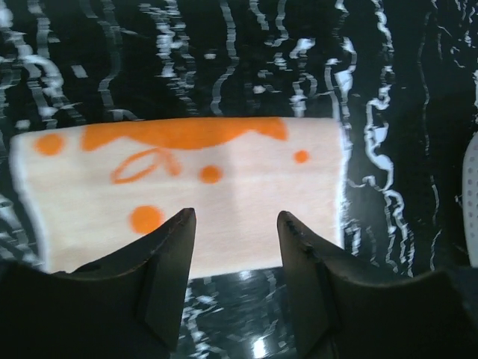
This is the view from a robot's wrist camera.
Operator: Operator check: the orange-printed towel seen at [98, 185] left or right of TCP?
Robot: left
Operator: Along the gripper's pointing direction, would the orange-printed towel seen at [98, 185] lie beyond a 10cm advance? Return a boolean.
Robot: false
